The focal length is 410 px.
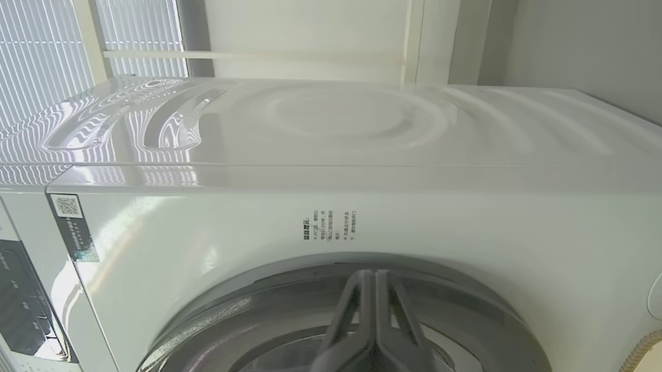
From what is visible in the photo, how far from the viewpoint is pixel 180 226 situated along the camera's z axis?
37.2 centimetres

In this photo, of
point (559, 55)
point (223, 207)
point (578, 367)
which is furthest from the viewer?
point (559, 55)

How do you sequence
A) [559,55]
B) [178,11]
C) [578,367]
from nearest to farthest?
[578,367]
[559,55]
[178,11]

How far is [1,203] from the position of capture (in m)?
0.370

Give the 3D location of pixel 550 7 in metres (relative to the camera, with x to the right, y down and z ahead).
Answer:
(0.484, -0.395, 0.916)

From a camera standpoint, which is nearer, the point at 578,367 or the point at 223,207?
the point at 223,207

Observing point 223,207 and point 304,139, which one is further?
point 304,139

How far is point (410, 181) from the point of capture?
1.255 feet

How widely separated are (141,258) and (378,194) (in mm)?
227

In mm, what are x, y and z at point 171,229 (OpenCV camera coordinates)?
(-142, 40, 373)

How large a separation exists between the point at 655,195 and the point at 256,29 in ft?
3.770

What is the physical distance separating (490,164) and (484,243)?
9.3cm

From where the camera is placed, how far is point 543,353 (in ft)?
1.316

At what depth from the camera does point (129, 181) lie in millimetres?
376

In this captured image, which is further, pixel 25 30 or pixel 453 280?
pixel 25 30

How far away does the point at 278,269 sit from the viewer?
1.264 feet

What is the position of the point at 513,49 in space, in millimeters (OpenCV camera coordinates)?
(483, -361, 1097)

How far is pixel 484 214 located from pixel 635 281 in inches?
7.80

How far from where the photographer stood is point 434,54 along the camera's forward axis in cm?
129.8

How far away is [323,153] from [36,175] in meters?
0.264

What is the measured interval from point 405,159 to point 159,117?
0.318 metres

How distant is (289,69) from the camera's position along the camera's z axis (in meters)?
1.312

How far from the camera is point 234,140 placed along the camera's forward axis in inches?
18.90
